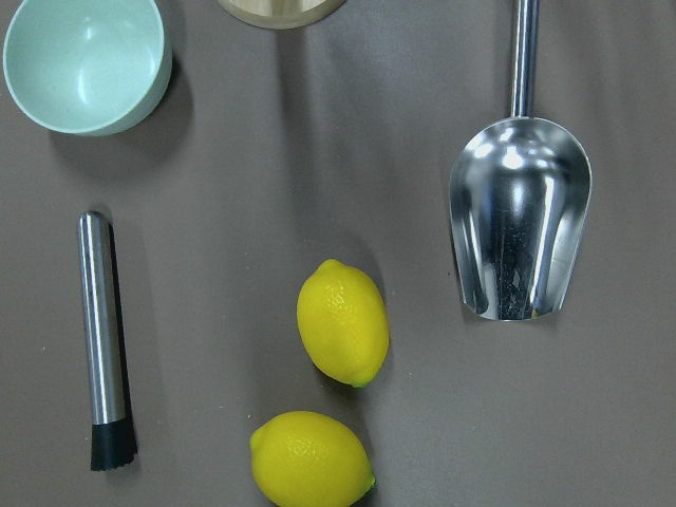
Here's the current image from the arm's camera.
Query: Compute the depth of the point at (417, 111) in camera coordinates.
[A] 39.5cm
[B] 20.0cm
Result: A
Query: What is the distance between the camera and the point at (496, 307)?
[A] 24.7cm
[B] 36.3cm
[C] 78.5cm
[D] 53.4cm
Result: B
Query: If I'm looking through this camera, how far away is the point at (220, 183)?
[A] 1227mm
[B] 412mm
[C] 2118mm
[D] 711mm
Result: B
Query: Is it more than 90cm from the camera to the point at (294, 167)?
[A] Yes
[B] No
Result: B
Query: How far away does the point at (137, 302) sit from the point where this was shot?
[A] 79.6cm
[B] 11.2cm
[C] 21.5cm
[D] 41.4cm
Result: D
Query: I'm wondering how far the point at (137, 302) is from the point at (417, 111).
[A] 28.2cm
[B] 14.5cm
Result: A
